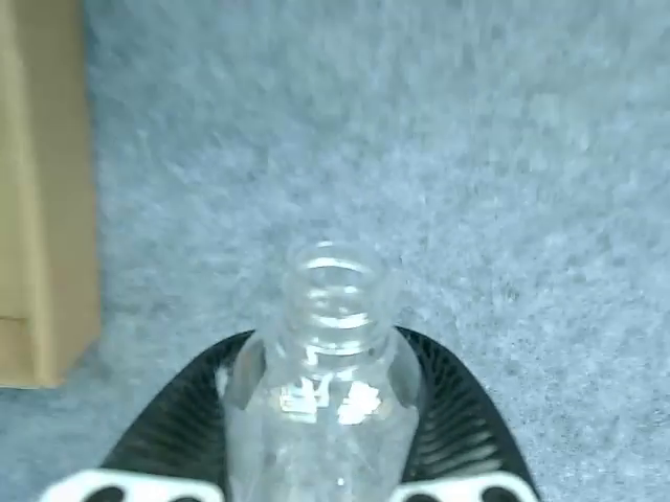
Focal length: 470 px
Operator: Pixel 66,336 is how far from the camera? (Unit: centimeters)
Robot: Depth: 16.5 cm.
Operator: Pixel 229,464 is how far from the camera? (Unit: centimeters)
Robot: Depth: 8.5 cm.
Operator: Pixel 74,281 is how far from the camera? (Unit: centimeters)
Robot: Depth: 16.6 cm.
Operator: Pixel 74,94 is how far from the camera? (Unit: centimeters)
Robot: Depth: 15.2 cm.
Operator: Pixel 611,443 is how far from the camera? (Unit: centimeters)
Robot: Depth: 21.0 cm.
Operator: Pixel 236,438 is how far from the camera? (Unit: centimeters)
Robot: Depth: 9.1 cm.
